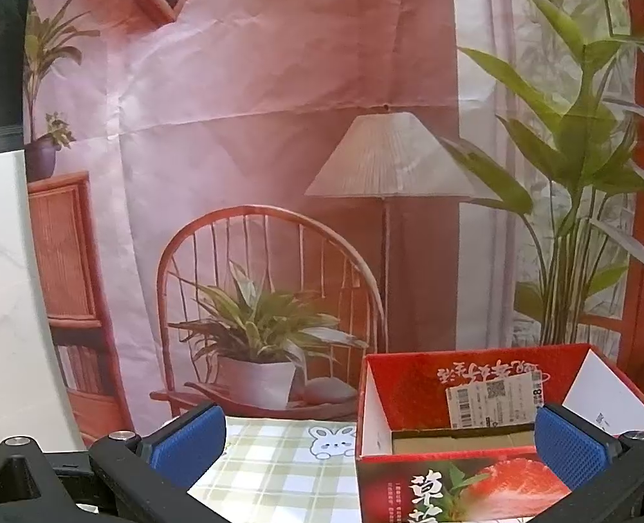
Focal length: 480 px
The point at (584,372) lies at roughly 532 mm from the camera.
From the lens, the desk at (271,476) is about 544 mm away.
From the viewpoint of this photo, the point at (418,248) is 675 mm away.
